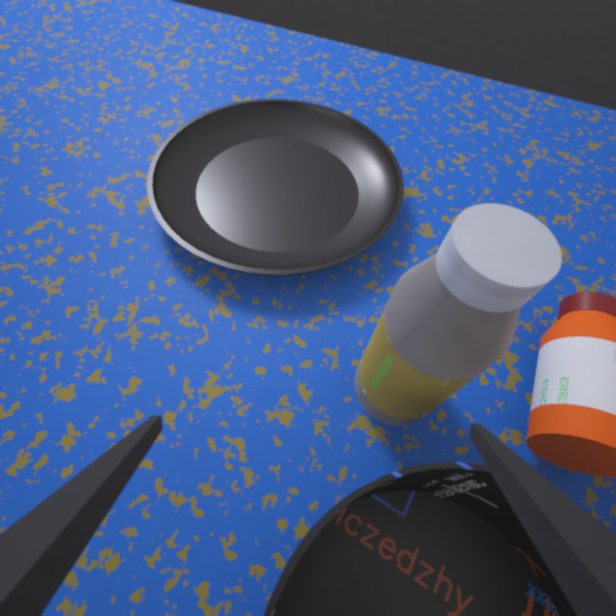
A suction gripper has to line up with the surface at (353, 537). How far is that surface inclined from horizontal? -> 0°
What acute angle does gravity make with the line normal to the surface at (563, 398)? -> 52°
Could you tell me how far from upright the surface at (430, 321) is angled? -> 21°
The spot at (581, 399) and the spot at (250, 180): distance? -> 247 mm
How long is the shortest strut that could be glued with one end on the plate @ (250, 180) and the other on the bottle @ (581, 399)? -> 109 mm
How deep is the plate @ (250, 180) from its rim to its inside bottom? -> 16 mm
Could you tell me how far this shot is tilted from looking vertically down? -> 31°
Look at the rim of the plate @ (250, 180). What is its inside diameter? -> 176 mm
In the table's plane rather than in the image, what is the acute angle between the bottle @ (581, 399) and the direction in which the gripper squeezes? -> 67°
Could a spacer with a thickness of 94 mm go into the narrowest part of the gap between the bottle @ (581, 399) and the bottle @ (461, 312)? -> no
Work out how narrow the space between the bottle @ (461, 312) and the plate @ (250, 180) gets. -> 54 mm
